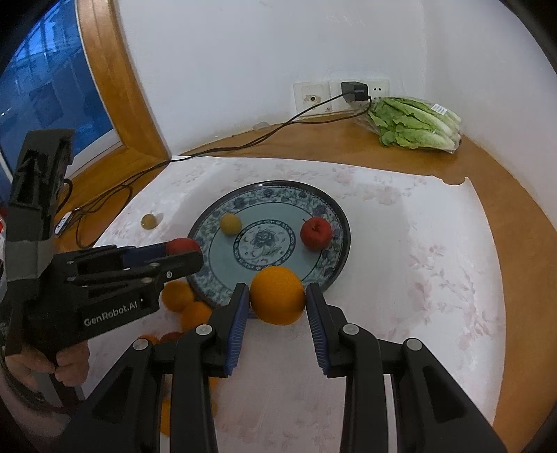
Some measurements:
If the image were mirrored left-to-right, which side would the black plug be on relative to the small yellow-green fruit at (230, 224), right or left?
Answer: left
If the black plug and the small yellow-green fruit at (230, 224) were packed in a box in reverse order from how the photo shows them, which side would the black plug be on, left or right?
Answer: left
Which would a lidar pulse from the camera bounce back from sooner: the black plug or the red apple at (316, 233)?
Answer: the red apple
With y measured upward from the image's bottom edge, is the y of the black plug less than the y of the small yellow-green fruit at (230, 224)?
Answer: no
If the red apple were perfectly sharp in this shot, would any blur on the black plug come from it being behind the focus or in front of the focus?
Answer: behind the focus
